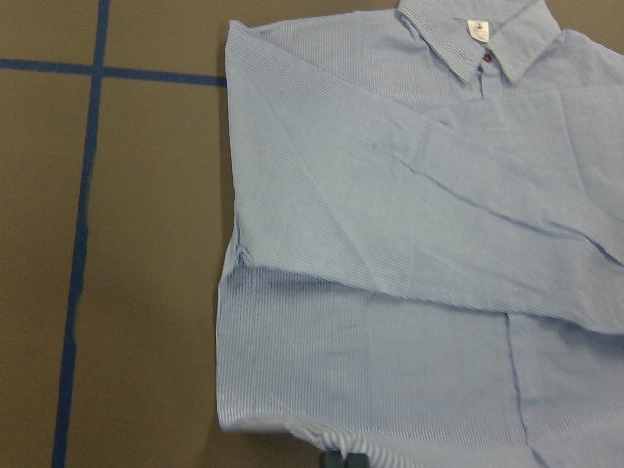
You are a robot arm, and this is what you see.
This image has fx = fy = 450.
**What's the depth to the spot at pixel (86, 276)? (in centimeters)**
37.0 cm from the camera.

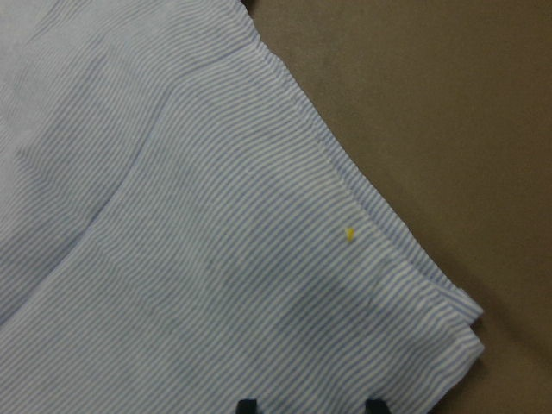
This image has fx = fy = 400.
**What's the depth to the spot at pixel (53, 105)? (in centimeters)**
20.0 cm from the camera.

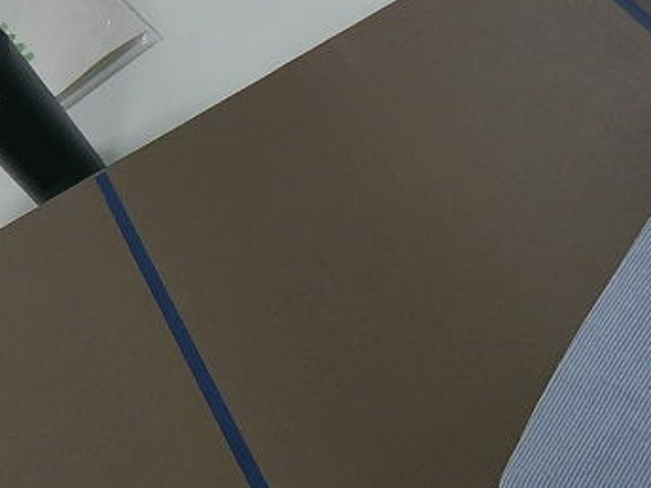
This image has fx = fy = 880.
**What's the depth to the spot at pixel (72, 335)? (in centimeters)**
61.0 cm from the camera.

